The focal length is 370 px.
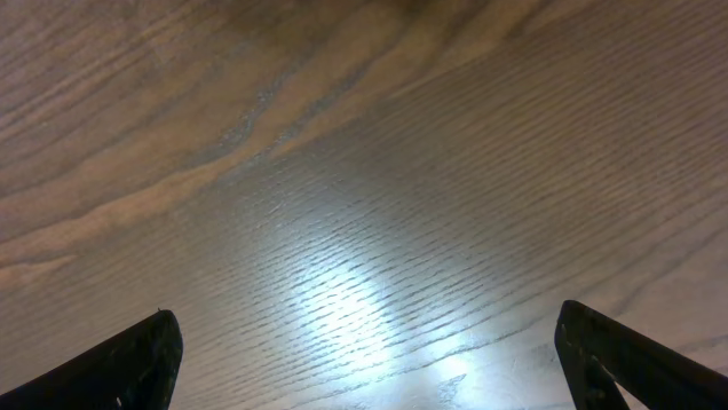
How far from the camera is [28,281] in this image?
0.235 meters

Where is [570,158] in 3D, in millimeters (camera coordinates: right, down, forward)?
(115, -26, 207)

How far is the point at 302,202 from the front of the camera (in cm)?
21.7

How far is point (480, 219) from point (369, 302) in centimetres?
8.5

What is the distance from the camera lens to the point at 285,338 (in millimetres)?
241

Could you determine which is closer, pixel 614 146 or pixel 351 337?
pixel 614 146

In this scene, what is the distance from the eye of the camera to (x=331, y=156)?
0.688 feet

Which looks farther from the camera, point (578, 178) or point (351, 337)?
point (351, 337)

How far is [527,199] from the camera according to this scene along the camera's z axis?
0.700 ft

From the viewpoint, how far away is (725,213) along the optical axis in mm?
213

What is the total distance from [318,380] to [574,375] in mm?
196

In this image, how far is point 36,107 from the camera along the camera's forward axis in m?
0.206

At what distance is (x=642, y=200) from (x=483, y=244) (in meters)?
0.093

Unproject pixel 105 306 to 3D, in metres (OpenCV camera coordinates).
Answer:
(-0.168, 0.066, 0.239)

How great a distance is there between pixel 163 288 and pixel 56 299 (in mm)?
73

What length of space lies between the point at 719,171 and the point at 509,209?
0.380 ft

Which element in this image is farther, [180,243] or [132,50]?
[180,243]

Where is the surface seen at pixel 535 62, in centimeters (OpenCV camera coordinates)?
(9.0, -7.5, 19.4)

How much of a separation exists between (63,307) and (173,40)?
187 millimetres

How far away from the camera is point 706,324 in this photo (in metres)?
0.232

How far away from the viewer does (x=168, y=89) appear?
202 mm
